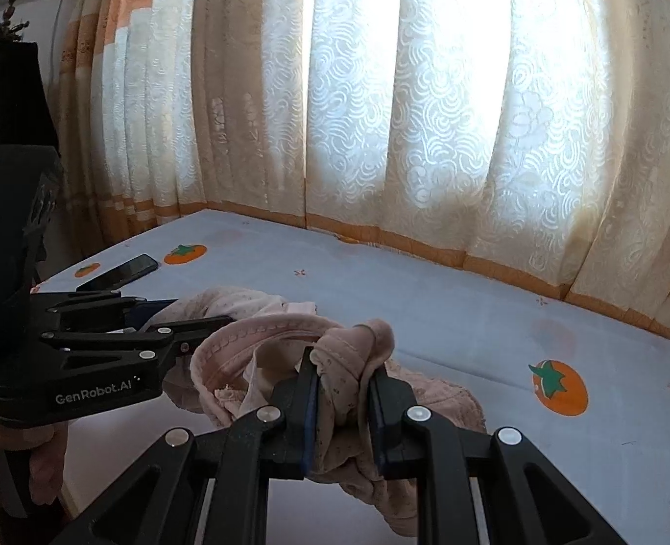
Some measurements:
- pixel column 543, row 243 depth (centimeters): 36
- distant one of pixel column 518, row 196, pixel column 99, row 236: pixel column 99, row 236
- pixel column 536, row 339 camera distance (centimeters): 30
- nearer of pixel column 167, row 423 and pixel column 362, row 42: pixel column 167, row 423
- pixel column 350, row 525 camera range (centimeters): 14
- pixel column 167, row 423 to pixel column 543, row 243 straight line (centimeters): 50
